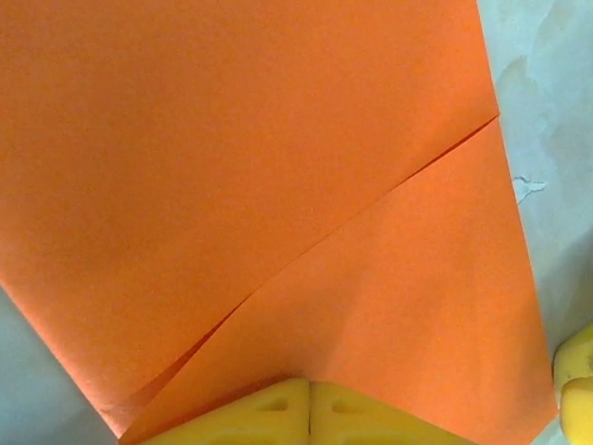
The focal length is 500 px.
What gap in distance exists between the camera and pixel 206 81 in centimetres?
7.5

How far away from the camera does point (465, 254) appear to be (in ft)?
0.37

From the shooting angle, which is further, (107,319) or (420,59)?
(420,59)

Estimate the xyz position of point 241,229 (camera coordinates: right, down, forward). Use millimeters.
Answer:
(-9, 1, 82)

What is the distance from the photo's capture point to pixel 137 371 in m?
0.08

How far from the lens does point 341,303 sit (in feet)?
0.32

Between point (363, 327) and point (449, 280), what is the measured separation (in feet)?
0.08

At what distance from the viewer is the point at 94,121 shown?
6.8cm

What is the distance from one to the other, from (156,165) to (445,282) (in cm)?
7.0

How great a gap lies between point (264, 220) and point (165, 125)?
2.3cm

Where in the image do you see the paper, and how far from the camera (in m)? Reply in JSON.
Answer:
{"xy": [228, 147], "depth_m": 0.078}

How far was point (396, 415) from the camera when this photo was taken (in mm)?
76

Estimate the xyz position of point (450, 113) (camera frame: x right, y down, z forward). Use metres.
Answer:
(0.032, -0.023, 0.103)

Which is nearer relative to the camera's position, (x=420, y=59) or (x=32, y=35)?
(x=32, y=35)

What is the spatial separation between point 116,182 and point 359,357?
60 millimetres

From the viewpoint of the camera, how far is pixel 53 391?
71mm

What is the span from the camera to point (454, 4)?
9.8 cm
